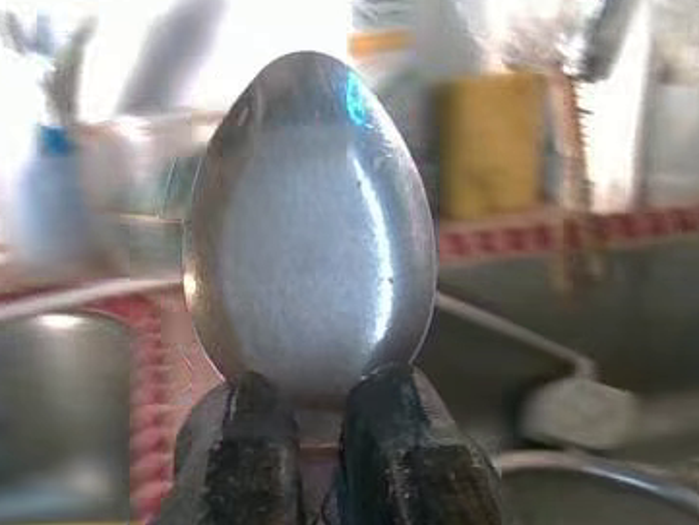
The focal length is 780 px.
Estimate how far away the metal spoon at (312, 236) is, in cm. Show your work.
Real span ≈ 5.2 cm
Edge pixels: (303, 408), (323, 54)
Span in the image = √((323 − 303)² + (408 − 54)²) = 355 px
Depth = focal length × real span / span in the image = 780 × 5.2 / 355 = 11.4 cm
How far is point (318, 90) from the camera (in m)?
0.112
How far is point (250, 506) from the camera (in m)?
0.068
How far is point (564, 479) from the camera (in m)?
0.446
